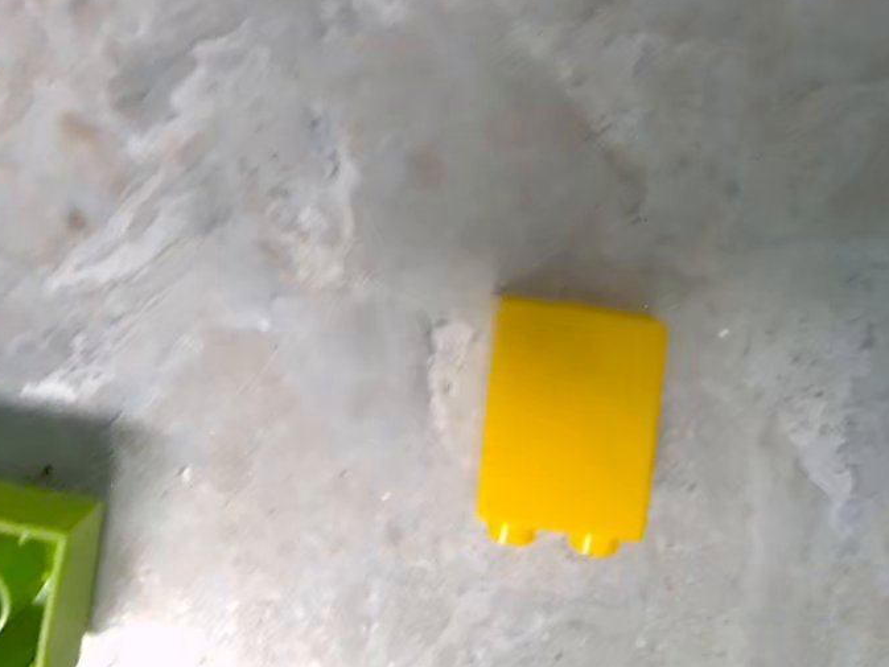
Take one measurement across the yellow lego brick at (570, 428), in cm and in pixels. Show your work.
Actual size ≈ 3.2 cm
Opposite edges: (485, 419), (656, 438)
Apparent size = sqrt((656 - 485)^2 + (438 - 419)^2) = 172 px
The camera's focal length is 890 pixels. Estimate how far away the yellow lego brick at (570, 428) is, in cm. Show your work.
Distance = focal length * actual size / apparent size = 890 * 3.2 / 172 = 16.6 cm
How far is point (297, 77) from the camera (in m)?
0.174
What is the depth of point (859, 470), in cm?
17.8
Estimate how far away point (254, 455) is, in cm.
17.8
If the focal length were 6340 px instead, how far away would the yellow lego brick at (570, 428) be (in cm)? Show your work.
Distance = focal length * actual size / apparent size = 6340 * 3.2 / 172 = 118.0 cm
